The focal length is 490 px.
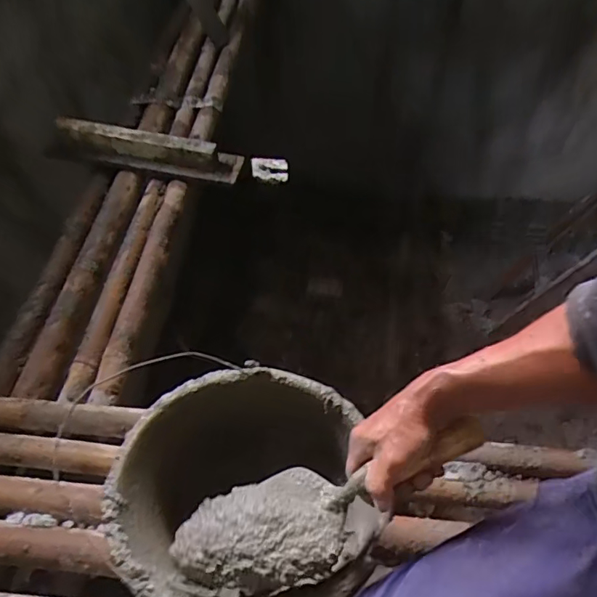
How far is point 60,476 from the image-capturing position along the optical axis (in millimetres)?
741

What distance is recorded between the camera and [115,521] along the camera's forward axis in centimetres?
49.6

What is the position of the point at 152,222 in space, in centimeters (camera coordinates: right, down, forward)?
(-31.5, -16.3, 105.7)

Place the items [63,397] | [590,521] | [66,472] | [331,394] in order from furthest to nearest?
[63,397], [66,472], [331,394], [590,521]

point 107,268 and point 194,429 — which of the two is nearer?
point 194,429

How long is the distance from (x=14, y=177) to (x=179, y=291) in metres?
1.160

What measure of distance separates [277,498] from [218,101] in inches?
43.55

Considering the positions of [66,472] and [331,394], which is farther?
[66,472]

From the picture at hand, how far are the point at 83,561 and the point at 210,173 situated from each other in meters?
0.781

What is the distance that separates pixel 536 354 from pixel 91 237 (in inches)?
35.80

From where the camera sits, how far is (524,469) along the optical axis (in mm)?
690

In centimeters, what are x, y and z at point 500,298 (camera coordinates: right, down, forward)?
(101.7, -0.2, 248.1)

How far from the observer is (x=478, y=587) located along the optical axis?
0.377m

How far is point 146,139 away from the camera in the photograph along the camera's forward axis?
42.92 inches

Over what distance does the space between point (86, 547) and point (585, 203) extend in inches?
92.12

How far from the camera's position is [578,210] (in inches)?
91.10

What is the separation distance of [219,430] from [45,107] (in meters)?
1.357

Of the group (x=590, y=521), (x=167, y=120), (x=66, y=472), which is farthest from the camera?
(x=167, y=120)

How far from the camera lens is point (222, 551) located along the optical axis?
439 millimetres

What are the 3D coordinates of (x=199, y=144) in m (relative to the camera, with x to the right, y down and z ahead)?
(-0.218, -0.339, 1.079)

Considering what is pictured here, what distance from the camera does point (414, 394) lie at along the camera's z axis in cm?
43.5

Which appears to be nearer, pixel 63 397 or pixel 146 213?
pixel 63 397

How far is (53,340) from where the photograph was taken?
2.923 feet
